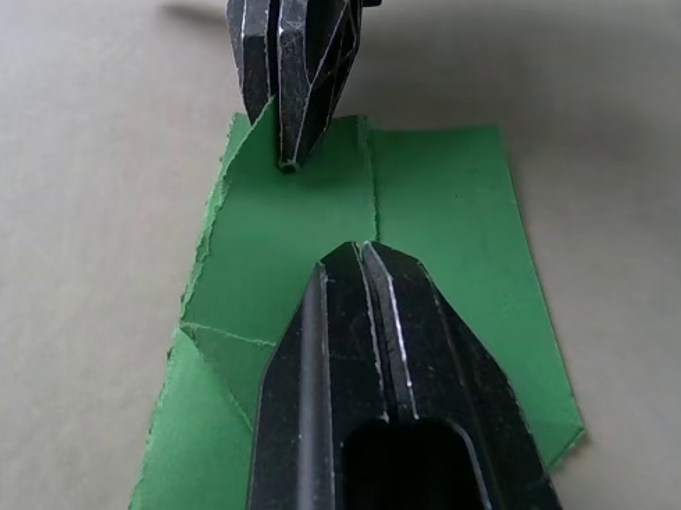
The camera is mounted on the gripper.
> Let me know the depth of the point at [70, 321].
~0.097 m
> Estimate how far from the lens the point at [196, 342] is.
~0.097 m
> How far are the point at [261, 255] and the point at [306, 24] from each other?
~0.051 m
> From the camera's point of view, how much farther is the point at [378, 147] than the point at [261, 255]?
~0.030 m
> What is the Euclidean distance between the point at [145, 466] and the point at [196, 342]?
~0.023 m
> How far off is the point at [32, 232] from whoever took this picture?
~0.109 m
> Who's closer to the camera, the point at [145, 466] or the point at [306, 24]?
the point at [145, 466]
